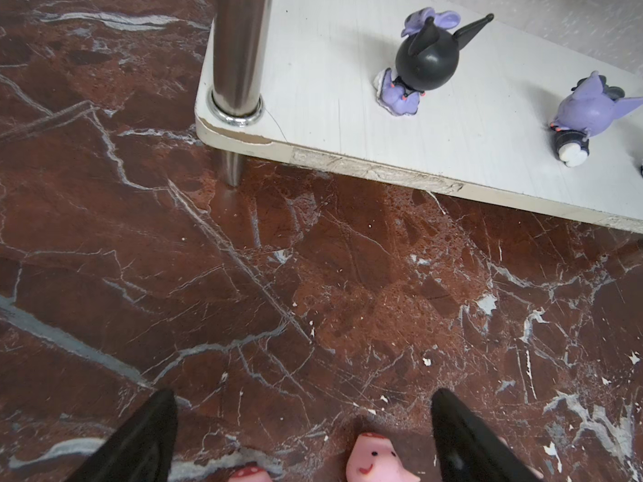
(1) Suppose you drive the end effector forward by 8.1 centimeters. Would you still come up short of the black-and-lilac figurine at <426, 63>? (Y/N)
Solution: Y
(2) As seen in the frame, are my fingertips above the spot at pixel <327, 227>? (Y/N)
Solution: N.
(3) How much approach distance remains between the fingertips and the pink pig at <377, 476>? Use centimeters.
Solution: Approx. 2.4 centimeters.
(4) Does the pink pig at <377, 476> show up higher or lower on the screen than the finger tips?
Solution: In the picture, the pink pig at <377, 476> appears lower than the finger tips.
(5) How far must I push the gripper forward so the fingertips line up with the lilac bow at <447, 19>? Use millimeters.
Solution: 144 millimeters from the fingertips.
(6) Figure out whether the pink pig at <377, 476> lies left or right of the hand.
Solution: Right, I think.
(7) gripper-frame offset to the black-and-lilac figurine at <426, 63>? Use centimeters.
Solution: The gripper should go 6.7 centimeters to the right, 9.0 centimeters up and 13.2 centimeters forward.
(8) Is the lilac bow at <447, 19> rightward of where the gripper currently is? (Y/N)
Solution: Y
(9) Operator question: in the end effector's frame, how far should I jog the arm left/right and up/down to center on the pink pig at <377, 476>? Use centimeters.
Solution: The alignment correction needed for the pink pig at <377, 476> in the gripper's frame is 3.6 centimeters to the right and 8.5 centimeters down.
